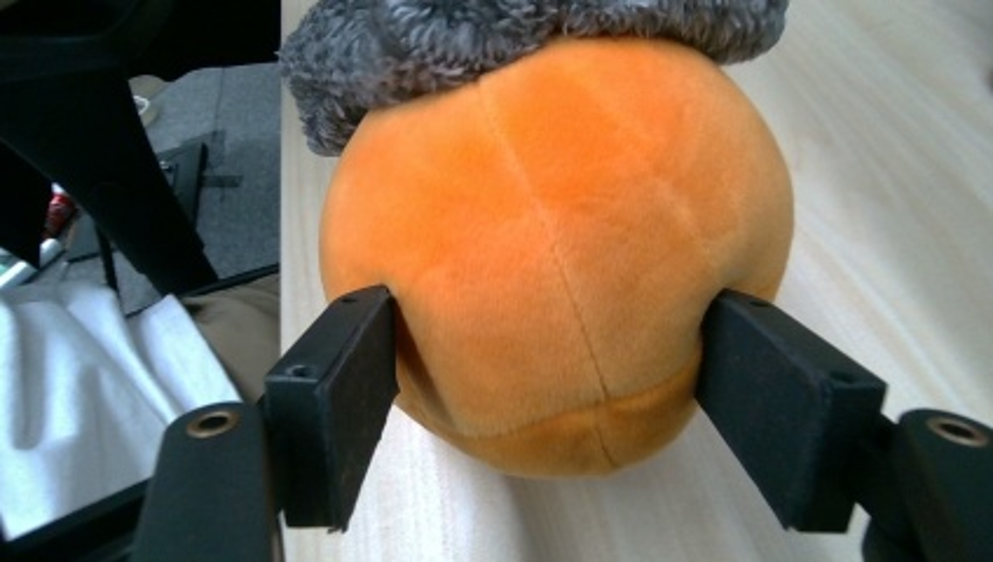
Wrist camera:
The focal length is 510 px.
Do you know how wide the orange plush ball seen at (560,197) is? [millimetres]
77 mm
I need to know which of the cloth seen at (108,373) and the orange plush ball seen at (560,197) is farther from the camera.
The cloth
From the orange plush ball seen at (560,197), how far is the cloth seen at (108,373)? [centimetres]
27.8 cm
